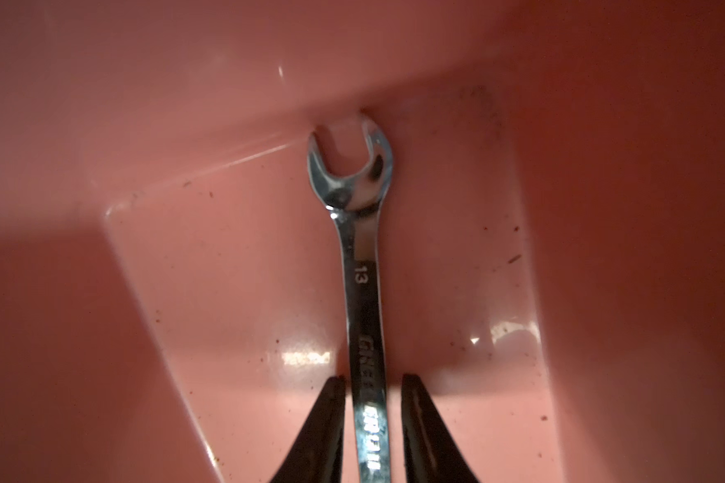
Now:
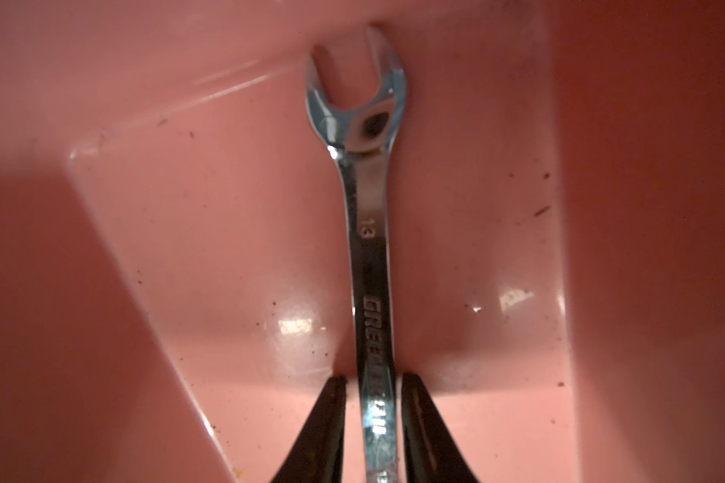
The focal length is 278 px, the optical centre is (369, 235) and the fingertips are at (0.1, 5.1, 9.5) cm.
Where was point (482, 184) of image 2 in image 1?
[463, 236]
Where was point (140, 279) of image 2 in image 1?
[158, 318]
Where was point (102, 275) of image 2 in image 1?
[129, 316]
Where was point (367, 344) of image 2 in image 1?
[361, 380]
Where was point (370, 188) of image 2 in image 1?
[363, 242]
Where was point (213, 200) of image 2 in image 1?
[230, 252]
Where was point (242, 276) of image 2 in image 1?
[252, 316]
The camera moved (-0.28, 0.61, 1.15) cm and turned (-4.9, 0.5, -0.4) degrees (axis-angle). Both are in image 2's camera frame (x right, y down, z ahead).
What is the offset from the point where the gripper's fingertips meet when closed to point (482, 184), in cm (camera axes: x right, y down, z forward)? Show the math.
Same point in image 1: (463, 236)
Lens distortion: small, but non-square pixels can throw off triangulation
Depth ≈ 7.7 cm
Right of the camera = (x − centre x) × depth / focal length = (482 − 369) × 7.7 / 278 = 3.1 cm
Down from the camera = (y − centre y) × depth / focal length = (184 − 235) × 7.7 / 278 = -1.4 cm
From the fingertips = (right, down, depth) − fingertips = (3.1, -1.4, 7.7) − (0.1, 5.1, 9.5) = (3.0, -6.5, -1.8) cm
Is that point where the fingertips would close? no
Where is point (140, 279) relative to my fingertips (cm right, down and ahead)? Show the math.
Same point in image 1: (158, 318)
Lens distortion: small
With the camera's turn undone = (158, 318) rotated by (4.9, -0.5, 0.4) degrees = (158, 292)
Disparity in x = 158 − 140 = 18 px
Pixels from centre = 158 − 369 = -211 px
Depth = (focal length × move right − pixels from centre × move ahead) / disparity = (278 × (-0.28) − (-211) × 1.15) / 18 = (-77.84 − (-242.65)) / 18 = 164.81 / 18 = 9.2 cm
Right of the camera = (x − centre x) × depth / focal length = (140 − 369) × 9.2 / 278 = -7.6 cm
Down from the camera = (y − centre y) × depth / focal length = (279 − 235) × 9.2 / 278 = 1.5 cm
From the fingertips = (right, down, depth) − fingertips = (-7.6, 1.5, 9.2) − (0.1, 5.1, 9.5) = (-7.7, -3.6, -0.3) cm
Is that point where the fingertips would close? no
